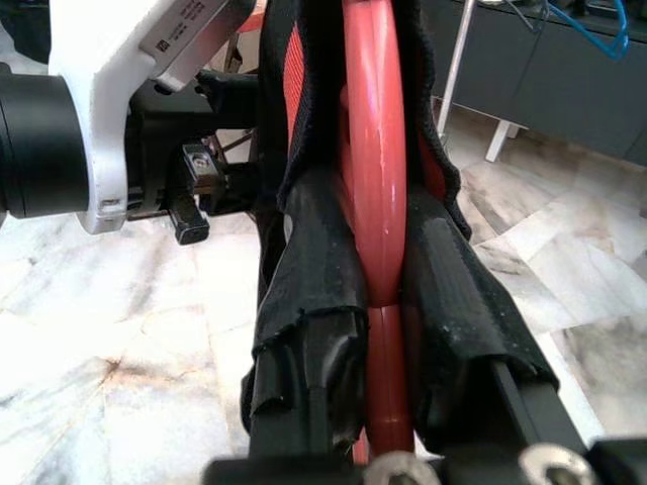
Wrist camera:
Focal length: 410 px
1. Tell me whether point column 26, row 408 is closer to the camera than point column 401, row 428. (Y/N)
N
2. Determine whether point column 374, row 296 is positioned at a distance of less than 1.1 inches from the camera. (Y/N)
N
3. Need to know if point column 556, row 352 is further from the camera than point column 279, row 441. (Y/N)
Y
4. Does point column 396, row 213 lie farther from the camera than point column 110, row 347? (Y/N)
N
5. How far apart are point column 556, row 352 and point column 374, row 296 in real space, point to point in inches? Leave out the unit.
44.6
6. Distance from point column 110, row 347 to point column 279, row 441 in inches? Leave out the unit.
41.6
